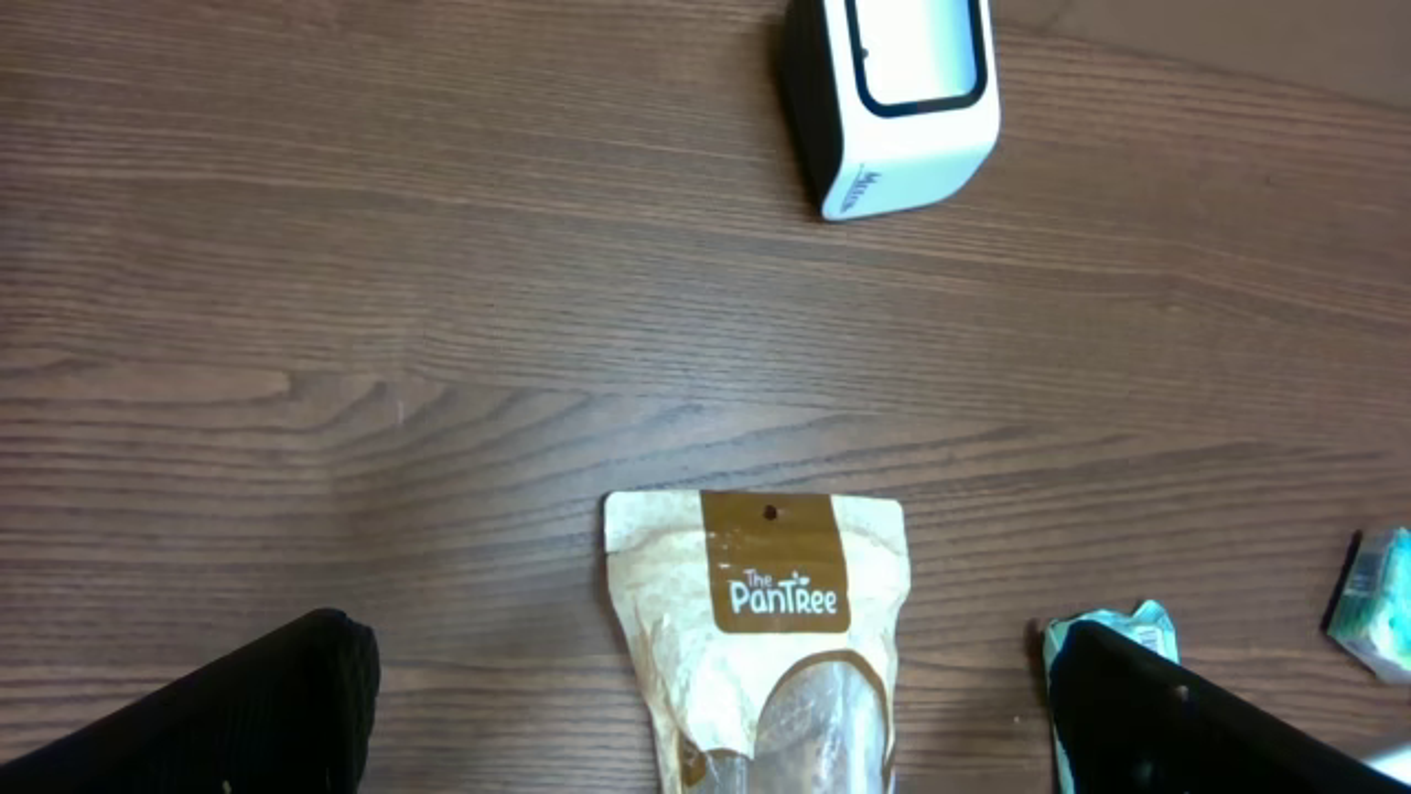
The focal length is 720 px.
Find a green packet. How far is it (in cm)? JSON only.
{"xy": [1370, 627], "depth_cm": 40.0}
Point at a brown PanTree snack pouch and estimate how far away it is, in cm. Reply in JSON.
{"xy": [757, 576], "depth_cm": 31.5}
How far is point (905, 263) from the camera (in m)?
0.399
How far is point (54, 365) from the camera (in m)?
0.291
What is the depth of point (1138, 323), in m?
0.432
